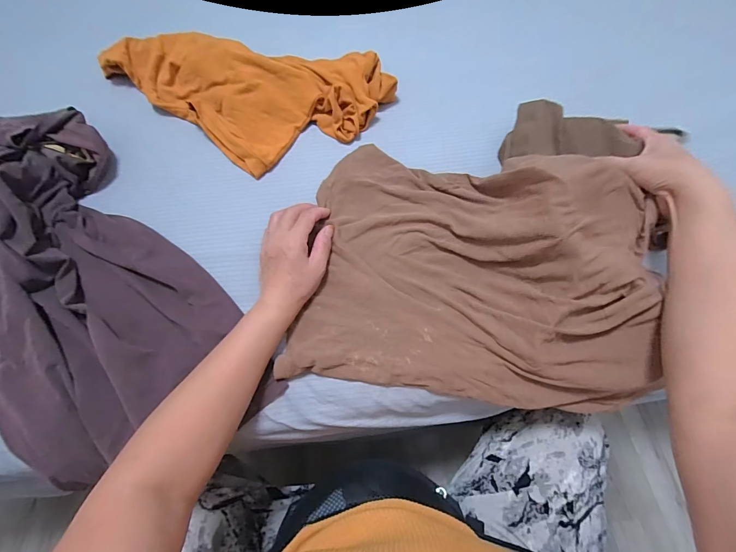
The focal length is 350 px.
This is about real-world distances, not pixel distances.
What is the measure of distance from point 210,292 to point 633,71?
0.844 meters

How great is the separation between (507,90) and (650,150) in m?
0.500

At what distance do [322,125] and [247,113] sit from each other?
107 mm

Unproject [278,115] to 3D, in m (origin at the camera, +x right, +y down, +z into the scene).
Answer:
(-0.129, -0.231, 0.502)

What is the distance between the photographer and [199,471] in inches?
11.52

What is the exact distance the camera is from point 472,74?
2.677 ft

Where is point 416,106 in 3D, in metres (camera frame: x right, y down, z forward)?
(0.120, -0.419, 0.858)

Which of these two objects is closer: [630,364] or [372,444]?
[630,364]

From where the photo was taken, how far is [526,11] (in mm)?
761

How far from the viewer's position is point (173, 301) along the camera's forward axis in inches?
16.03

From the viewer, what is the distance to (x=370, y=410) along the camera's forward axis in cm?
39.1

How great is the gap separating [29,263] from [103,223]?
0.282 ft

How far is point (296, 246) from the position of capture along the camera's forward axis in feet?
1.278

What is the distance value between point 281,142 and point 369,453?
667 millimetres

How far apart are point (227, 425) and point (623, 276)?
402 millimetres

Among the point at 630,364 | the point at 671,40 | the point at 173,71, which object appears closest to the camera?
the point at 630,364

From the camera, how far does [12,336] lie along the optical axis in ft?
1.228

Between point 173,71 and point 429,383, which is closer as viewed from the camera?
point 429,383

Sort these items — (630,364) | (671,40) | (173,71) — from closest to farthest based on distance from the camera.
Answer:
(630,364), (173,71), (671,40)

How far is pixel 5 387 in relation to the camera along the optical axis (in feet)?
1.208

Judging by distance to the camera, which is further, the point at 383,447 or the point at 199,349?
the point at 383,447

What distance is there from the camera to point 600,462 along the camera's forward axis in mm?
450

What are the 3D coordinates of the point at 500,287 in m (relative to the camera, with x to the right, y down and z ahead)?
(0.152, 0.013, 0.398)
